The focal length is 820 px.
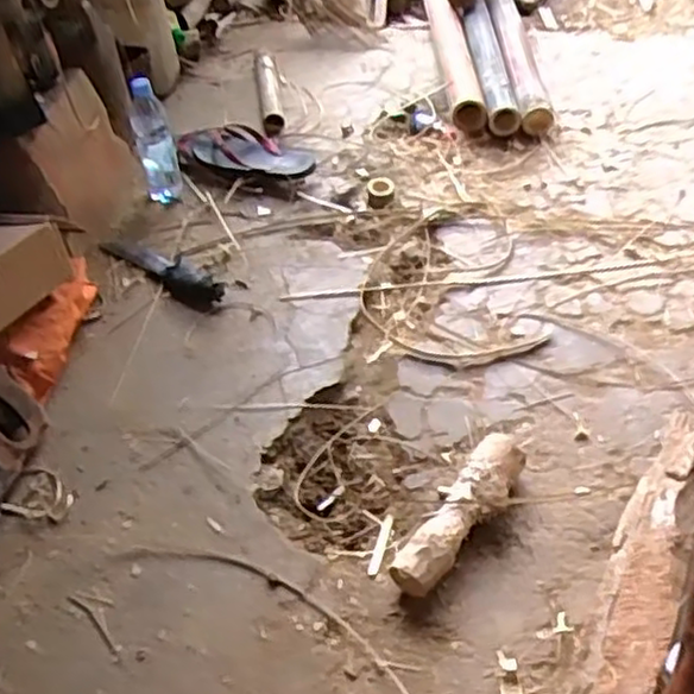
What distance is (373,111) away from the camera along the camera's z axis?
5.772ft

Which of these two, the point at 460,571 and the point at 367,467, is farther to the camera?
the point at 367,467

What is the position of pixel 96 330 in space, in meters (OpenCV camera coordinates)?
(-0.403, -0.026, 1.340)

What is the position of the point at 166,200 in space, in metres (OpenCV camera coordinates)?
(-0.341, -0.279, 1.570)

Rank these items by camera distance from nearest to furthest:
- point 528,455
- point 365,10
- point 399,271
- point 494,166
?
point 528,455 < point 399,271 < point 494,166 < point 365,10

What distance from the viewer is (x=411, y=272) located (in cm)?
145.6

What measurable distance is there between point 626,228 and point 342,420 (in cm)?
66.3

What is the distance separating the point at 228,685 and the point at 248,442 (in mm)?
338

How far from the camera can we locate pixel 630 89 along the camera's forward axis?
1820mm

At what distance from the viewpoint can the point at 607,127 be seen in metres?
1.720

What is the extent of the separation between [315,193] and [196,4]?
762mm

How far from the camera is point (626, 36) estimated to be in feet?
6.783

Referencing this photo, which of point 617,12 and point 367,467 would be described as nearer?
point 367,467

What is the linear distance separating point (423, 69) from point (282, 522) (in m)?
1.229

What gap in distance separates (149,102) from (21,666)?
0.923 m

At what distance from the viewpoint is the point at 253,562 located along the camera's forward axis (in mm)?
1060

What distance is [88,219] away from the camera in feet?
5.060

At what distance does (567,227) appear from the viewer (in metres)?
1.508

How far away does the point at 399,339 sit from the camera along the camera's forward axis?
133.7cm

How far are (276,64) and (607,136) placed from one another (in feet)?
2.462

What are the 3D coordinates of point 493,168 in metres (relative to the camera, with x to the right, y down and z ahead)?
(0.294, -0.358, 1.634)

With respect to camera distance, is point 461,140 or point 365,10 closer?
point 461,140

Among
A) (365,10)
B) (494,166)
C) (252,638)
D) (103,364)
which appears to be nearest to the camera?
(252,638)
